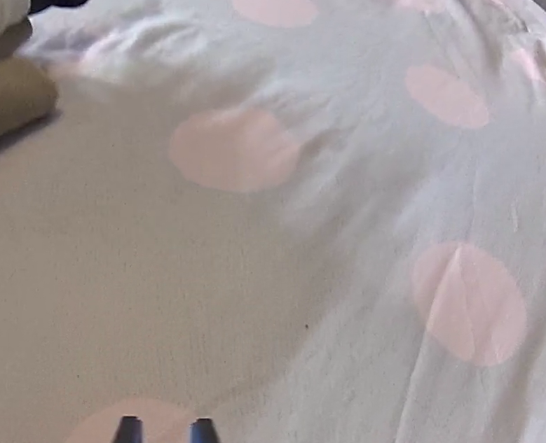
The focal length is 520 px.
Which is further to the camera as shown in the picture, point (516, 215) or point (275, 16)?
point (275, 16)

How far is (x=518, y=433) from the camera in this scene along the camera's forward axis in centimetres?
21.2

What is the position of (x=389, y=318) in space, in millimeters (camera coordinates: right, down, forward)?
(54, 43, 234)

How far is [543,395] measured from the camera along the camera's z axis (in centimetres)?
22.8

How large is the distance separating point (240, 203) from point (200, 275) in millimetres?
47

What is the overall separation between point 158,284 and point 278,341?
0.057m

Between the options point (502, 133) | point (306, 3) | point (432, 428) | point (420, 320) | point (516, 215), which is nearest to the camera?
point (432, 428)

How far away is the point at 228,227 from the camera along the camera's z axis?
0.246m

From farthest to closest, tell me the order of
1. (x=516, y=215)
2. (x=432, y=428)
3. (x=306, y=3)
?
(x=306, y=3) → (x=516, y=215) → (x=432, y=428)

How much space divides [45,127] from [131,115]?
0.048 meters

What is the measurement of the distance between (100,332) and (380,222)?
151 millimetres

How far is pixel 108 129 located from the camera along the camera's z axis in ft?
0.894

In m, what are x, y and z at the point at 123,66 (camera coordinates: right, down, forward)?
(-0.089, -0.100, 0.311)

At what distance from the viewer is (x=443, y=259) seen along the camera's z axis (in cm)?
26.5

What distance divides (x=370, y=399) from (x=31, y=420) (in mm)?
137

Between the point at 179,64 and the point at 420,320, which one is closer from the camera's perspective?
the point at 420,320

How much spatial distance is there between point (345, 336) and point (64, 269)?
0.126m

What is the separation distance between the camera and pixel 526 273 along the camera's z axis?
0.274m

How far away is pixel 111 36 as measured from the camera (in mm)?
332

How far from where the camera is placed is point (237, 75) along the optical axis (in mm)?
325

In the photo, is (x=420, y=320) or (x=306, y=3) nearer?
(x=420, y=320)

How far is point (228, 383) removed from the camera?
0.199 m

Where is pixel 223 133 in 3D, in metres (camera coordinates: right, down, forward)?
(-0.026, -0.049, 0.287)
